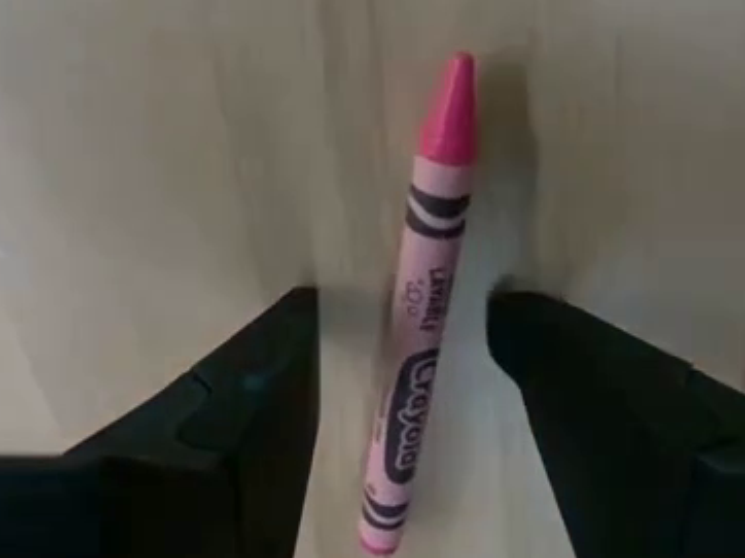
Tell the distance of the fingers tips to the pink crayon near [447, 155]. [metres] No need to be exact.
around 0.04 metres

